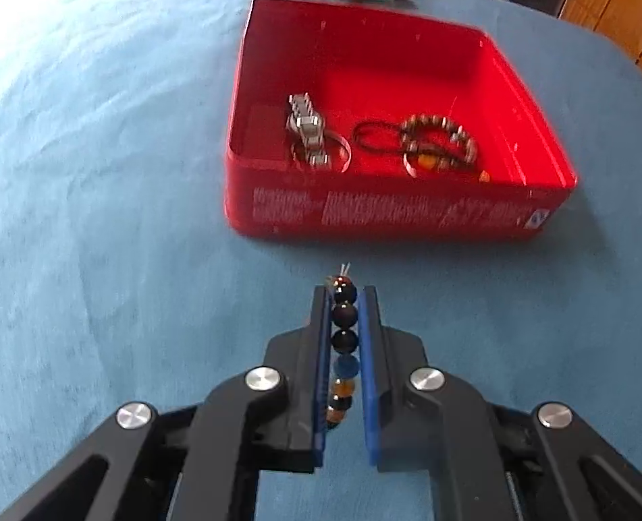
1. Which is at less depth: the surface at (183, 288) or the surface at (428, 7)?
the surface at (183, 288)
2. Is the surface at (308, 14) farther from the camera than the surface at (198, 251), or is it the other way around?
the surface at (308, 14)
3. Does the surface at (530, 40) lie farther from the camera than the red tin at (396, 217)? Return a boolean.
true
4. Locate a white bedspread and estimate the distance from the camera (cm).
This photo doesn't show any white bedspread.
